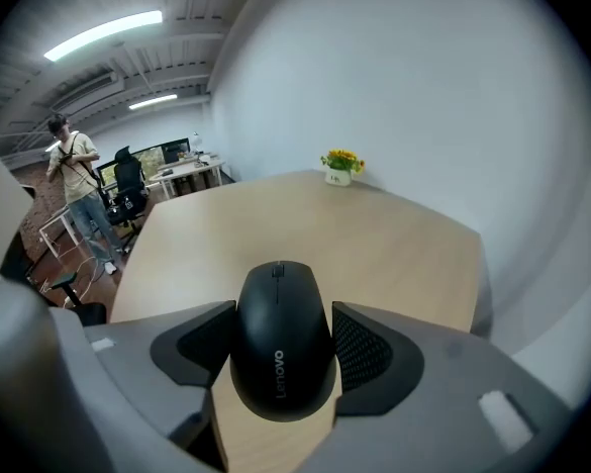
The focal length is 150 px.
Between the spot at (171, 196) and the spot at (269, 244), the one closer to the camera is the spot at (269, 244).
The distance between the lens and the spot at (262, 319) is 10 cm.
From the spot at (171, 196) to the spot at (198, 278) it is 382 cm.
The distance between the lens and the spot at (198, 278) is 26 cm.
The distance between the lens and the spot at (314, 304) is 11 cm.
